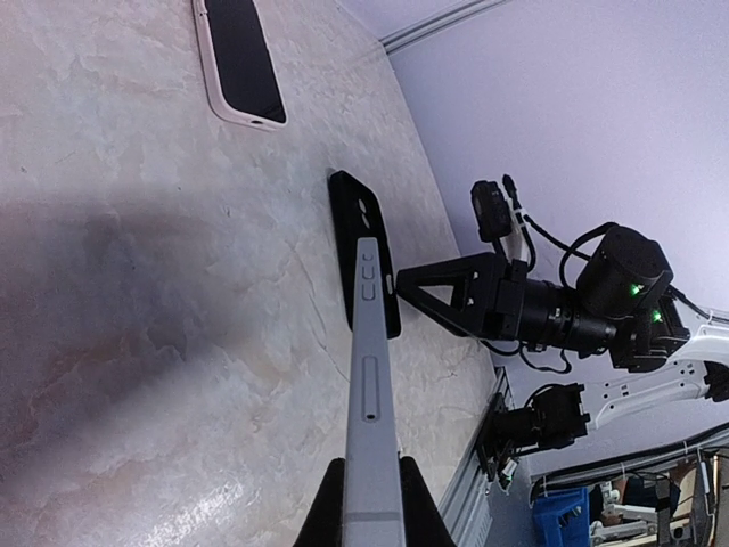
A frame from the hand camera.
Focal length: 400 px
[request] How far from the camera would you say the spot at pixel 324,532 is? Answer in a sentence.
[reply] From the viewpoint of this photo, the spot at pixel 324,532 is 61 mm away.
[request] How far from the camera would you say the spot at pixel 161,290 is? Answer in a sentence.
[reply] From the viewpoint of this photo, the spot at pixel 161,290 is 176 mm away.
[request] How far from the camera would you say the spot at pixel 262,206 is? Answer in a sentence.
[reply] From the viewpoint of this photo, the spot at pixel 262,206 is 263 mm away.
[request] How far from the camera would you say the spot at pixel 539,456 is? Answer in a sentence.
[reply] From the viewpoint of this photo, the spot at pixel 539,456 is 759 mm away.
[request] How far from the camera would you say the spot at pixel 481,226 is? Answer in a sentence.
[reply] From the viewpoint of this photo, the spot at pixel 481,226 is 362 mm away.
